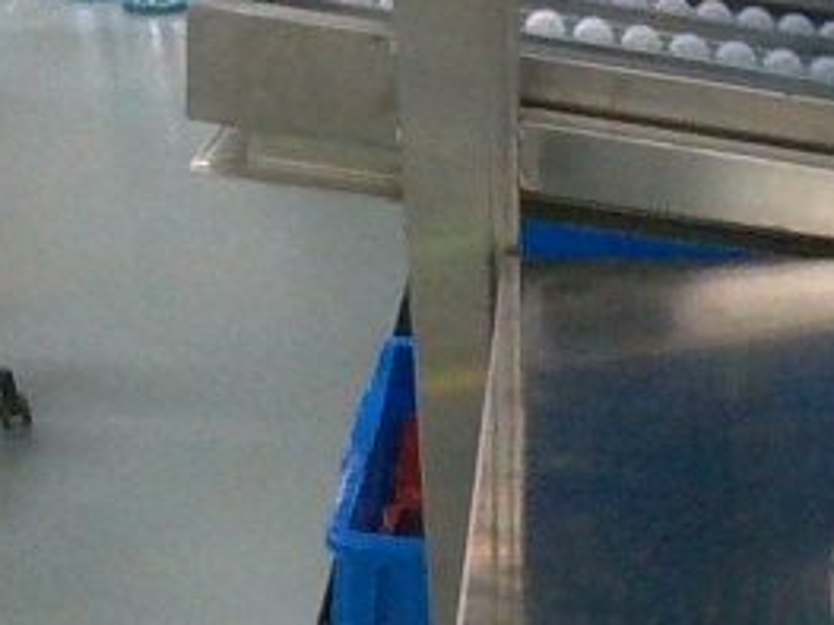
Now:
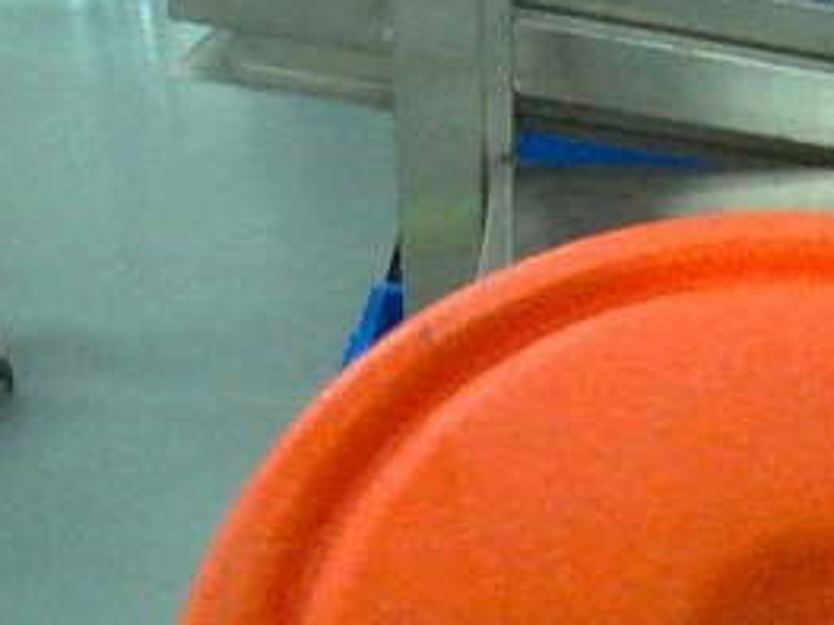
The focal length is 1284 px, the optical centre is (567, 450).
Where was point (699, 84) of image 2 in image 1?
[700, 179]
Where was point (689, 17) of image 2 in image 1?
[690, 113]
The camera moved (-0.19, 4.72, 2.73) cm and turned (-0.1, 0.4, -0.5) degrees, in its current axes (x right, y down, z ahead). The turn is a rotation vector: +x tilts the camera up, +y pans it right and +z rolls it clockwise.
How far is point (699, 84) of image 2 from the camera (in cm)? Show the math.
In image 1: (700, 179)
Lens distortion: small
Without the rotation = (700, 179) rotated by (0.1, -0.4, 0.5) degrees = (693, 178)
Parallax in y = 178 - 84 = 94 px
Pixels from centre = 178 - 450 = -272 px
Depth = (focal length * move down - pixels from centre * move ahead) / parallax = (1284 * 4.72 - (-272) * 2.73) / 94 = (6060.48 - (-742.56)) / 94 = 6803.04 / 94 = 72.4 cm
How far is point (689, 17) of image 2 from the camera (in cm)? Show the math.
In image 1: (690, 113)
Lens distortion: small
Without the rotation = (690, 113) rotated by (0.1, -0.4, 0.5) degrees = (684, 112)
Parallax in y = 112 - 17 = 95 px
Pixels from centre = 112 - 450 = -338 px
Depth = (focal length * move down - pixels from centre * move ahead) / parallax = (1284 * 4.72 - (-338) * 2.73) / 95 = (6060.48 - (-922.74)) / 95 = 6983.22 / 95 = 73.5 cm
